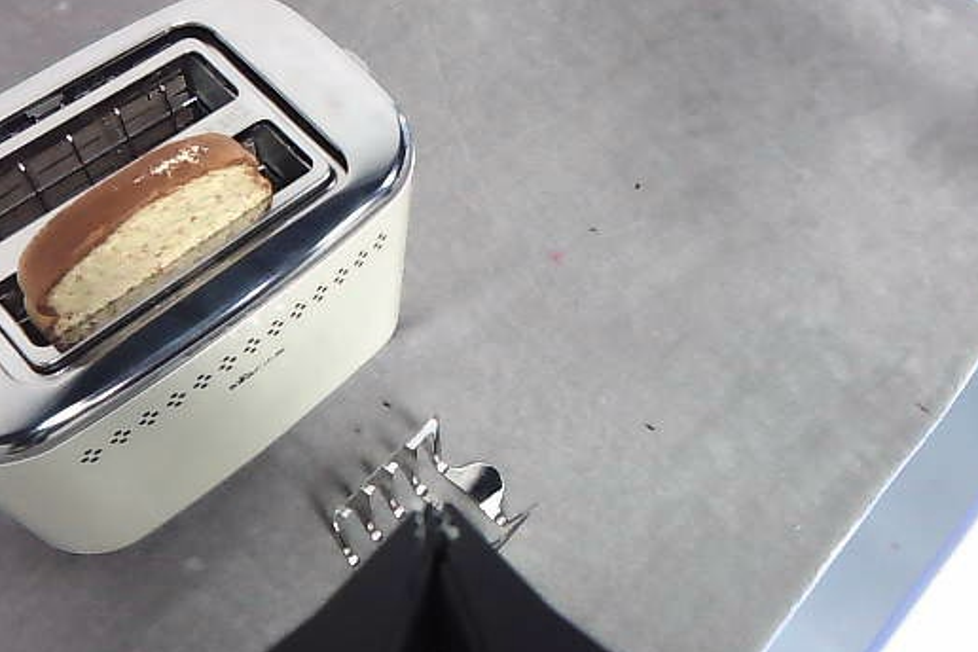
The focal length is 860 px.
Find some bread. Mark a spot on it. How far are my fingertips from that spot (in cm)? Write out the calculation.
Where the fingertips would meet: at (434, 533), depth: about 13.3 cm
Bread: at (196, 192), depth: about 32.5 cm
Ahead = object depth - fingertip depth = 32.5 - 13.3 = 19.2 cm
Right of the fingertips: about -9.0 cm
Down from the fingertips: about -9.0 cm
Total distance = sqrt(ahead^2 + right^2 + down^2) = sqrt(19.2^2 + (-9.0)^2 + (-9.0)^2) = 23.0 cm
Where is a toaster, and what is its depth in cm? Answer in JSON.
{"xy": [93, 438], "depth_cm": 34.9}
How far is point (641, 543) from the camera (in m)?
0.510
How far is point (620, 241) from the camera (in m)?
0.602
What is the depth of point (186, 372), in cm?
36.0
